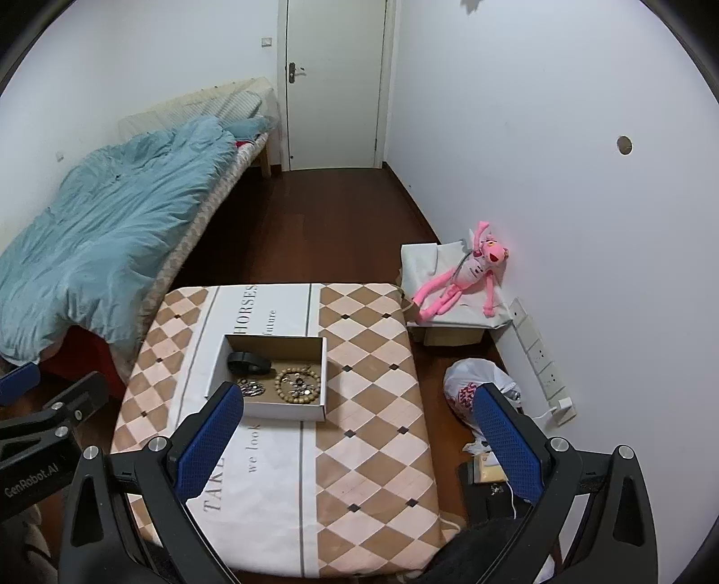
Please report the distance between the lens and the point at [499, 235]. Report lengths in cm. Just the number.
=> 88.8
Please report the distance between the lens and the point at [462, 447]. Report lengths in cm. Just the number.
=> 77.8
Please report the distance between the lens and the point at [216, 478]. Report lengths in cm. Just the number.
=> 32.7
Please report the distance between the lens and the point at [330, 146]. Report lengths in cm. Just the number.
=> 219.8
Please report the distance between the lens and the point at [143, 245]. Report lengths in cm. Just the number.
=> 55.0
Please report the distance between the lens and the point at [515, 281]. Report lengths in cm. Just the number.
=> 83.0
